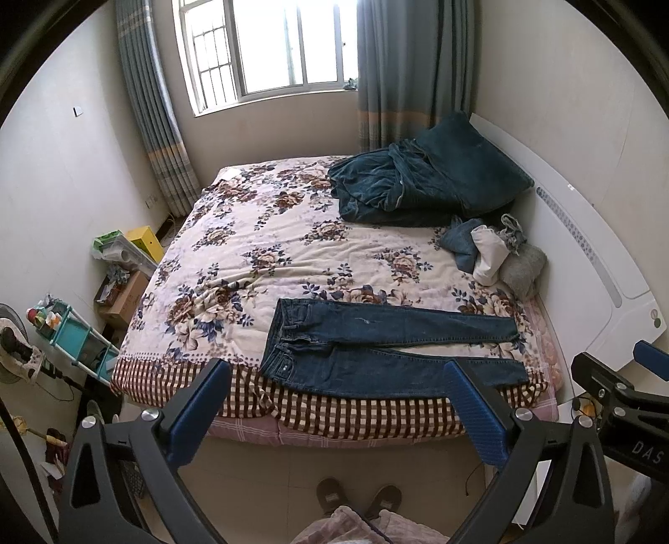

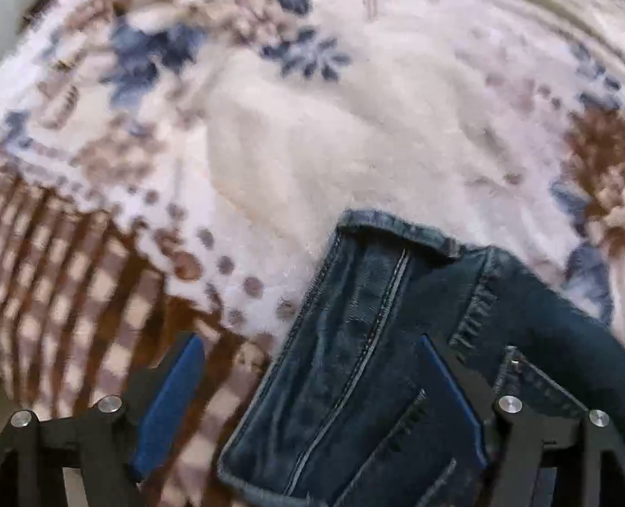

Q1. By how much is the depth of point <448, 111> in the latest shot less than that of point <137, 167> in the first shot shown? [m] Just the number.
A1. 1.44

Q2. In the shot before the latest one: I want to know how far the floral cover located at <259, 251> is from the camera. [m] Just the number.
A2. 1.14

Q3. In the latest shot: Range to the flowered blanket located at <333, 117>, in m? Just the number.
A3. 0.20

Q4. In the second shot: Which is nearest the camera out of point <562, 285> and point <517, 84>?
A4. point <562, 285>

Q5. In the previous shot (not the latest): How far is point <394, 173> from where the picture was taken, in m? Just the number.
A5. 1.25

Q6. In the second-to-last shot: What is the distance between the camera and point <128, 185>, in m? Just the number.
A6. 1.57

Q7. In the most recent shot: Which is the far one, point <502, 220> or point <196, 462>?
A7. point <502, 220>

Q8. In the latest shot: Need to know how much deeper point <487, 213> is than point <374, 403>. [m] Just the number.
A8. 0.04

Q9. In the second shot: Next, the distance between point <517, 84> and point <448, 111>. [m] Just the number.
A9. 0.08

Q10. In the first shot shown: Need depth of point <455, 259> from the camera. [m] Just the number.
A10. 1.07

